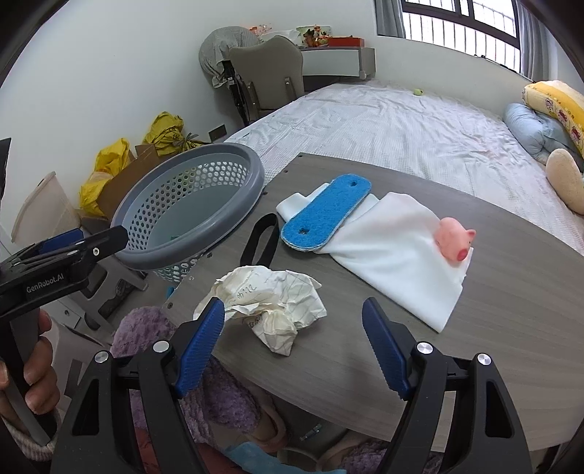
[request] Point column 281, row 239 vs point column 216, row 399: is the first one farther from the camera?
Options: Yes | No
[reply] No
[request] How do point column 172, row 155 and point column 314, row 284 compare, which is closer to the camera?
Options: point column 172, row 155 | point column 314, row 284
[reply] point column 314, row 284
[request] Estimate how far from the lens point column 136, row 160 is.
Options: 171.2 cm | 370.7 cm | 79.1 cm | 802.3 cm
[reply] 79.1 cm
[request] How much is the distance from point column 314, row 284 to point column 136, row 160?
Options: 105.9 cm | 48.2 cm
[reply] 105.9 cm
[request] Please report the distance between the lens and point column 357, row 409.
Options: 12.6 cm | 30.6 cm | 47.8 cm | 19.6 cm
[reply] 12.6 cm
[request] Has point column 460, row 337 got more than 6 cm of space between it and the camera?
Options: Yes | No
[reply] Yes
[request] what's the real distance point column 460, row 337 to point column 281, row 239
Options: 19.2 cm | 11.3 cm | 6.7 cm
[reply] 19.2 cm
